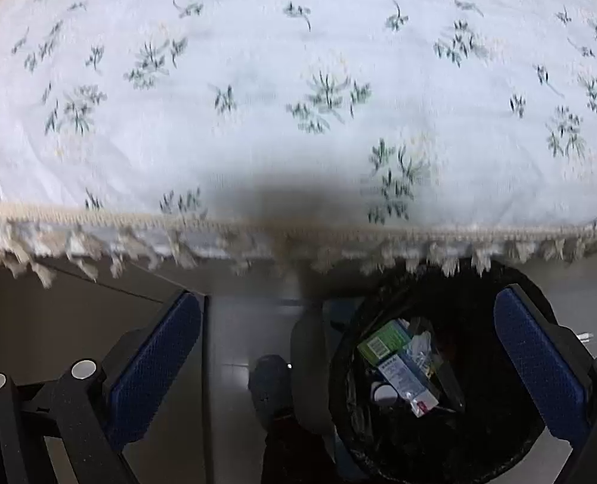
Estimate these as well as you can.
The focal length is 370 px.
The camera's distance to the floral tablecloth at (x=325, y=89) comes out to 192 mm.
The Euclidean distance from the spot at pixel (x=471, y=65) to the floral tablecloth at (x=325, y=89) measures 100 mm.
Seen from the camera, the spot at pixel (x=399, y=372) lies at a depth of 531 mm.
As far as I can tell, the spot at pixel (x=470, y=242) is 196 mm from the camera.
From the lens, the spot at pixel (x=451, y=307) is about 491 mm away.
